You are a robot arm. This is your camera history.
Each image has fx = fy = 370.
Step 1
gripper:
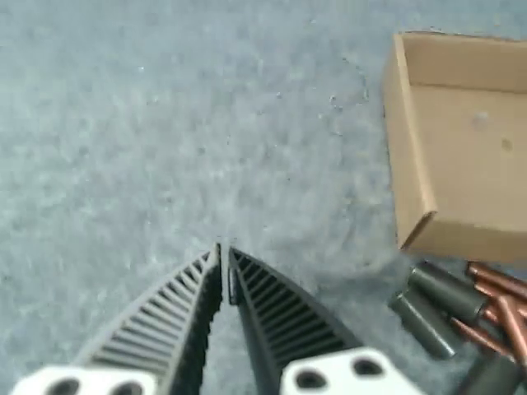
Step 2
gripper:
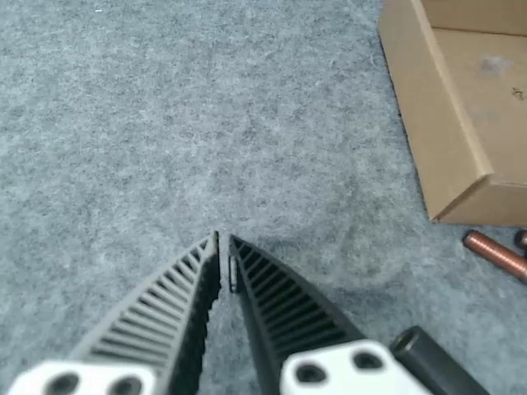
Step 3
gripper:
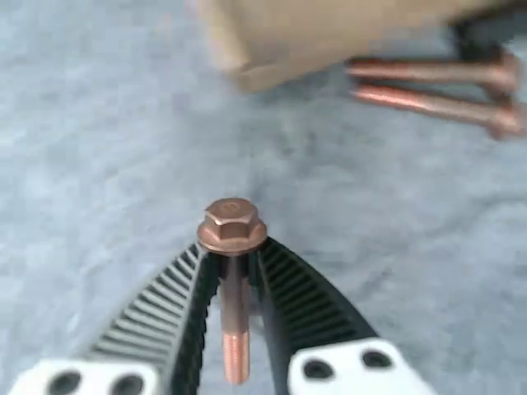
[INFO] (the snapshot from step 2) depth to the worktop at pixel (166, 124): 213mm
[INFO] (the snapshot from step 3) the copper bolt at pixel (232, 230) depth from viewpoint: 115mm
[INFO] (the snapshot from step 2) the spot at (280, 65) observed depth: 242mm
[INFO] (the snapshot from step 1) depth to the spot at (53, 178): 246mm
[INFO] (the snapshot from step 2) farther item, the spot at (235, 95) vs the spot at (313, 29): the spot at (313, 29)
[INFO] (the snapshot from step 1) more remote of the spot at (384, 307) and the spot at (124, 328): the spot at (384, 307)
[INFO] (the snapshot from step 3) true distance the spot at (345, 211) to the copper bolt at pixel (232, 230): 83mm
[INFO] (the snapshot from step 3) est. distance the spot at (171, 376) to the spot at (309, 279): 44mm
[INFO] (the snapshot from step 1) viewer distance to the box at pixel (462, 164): 249mm
